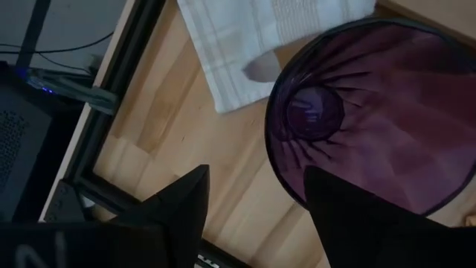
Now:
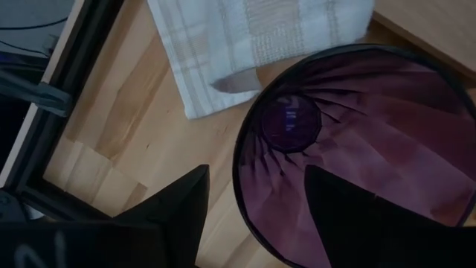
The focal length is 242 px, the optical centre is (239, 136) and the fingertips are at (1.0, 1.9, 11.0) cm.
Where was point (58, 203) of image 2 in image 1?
[107, 193]
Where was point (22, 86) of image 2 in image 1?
[78, 89]
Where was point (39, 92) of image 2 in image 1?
[91, 94]
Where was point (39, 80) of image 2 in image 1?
[91, 84]
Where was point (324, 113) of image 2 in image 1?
[345, 100]
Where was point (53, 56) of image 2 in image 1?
[102, 64]
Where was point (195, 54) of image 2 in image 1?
[223, 55]
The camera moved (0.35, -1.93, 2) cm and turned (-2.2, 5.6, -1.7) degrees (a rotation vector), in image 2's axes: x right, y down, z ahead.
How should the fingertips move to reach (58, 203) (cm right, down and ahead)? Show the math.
In image 1: (107, 193)
Lens distortion: small
Without the rotation = (107, 193) rotated by (2.2, -5.6, 1.7) degrees = (74, 182)
Shift in y = 182 − 203 = -21 px
Pixels from centre = 182 − 136 = 46 px
Depth = (focal length × move down − pixels from centre × move ahead) / shift = (242 × (-1.93) − 46 × 2) / (-21) = (-467.06 − 92) / (-21) = -559.06 / (-21) = 26.6 cm
Right of the camera ≈ -20.2 cm
Down from the camera ≈ 7.5 cm
From the fingertips = (right, down, depth) − fingertips = (-20.2, 7.5, 26.6) − (1.0, 1.9, 11.0) = (-21.2, 5.6, 15.6) cm
Between the fingers? no
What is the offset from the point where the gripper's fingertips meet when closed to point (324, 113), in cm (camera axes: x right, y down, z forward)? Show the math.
In image 1: (345, 100)
Lens distortion: small
Without the rotation = (345, 100) rotated by (2.2, -5.6, 1.7) degrees = (320, 95)
Shift in y = 95 − 113 = -18 px
Pixels from centre = 95 − 136 = -41 px
Depth = (focal length × move down − pixels from centre × move ahead) / shift = (242 × (-1.93) − (-41) × 2) / (-18) = (-467.06 − (-82)) / (-18) = -385.06 / (-18) = 21.4 cm
Right of the camera = (x − centre x) × depth / focal length = (324 − 239) × 21.4 / 242 = 7.5 cm
Down from the camera = (y − centre y) × depth / focal length = (113 − 136) × 21.4 / 242 = -2.0 cm
From the fingertips = (right, down, depth) − fingertips = (7.5, -2.0, 21.4) − (1.0, 1.9, 11.0) = (6.5, -3.9, 10.4) cm
Between the fingers? no
